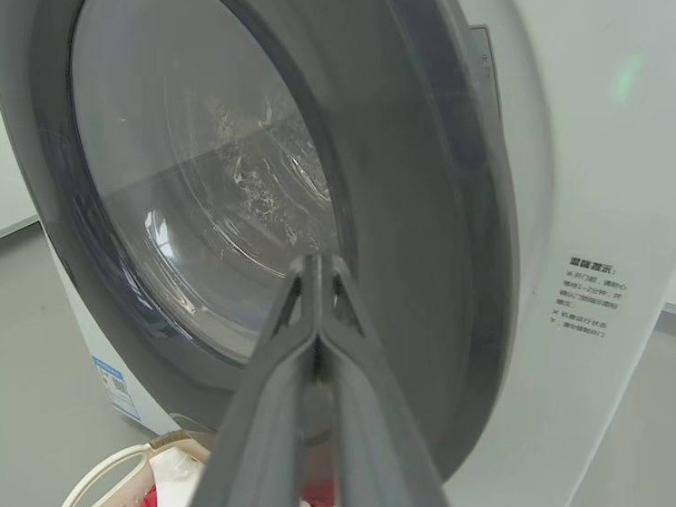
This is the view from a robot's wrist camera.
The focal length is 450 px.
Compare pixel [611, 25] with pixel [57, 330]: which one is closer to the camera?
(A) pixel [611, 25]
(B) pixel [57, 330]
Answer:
(A)
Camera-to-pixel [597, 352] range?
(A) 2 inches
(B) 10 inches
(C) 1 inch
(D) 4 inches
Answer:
(B)
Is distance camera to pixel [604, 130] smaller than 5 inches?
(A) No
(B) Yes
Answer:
(A)
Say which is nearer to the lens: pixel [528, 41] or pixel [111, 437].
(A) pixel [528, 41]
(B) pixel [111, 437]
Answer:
(A)
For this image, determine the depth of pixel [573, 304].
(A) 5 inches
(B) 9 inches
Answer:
(B)
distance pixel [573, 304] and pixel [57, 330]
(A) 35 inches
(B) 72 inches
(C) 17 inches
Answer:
(A)
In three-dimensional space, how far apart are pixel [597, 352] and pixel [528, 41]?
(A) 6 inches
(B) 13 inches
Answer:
(A)
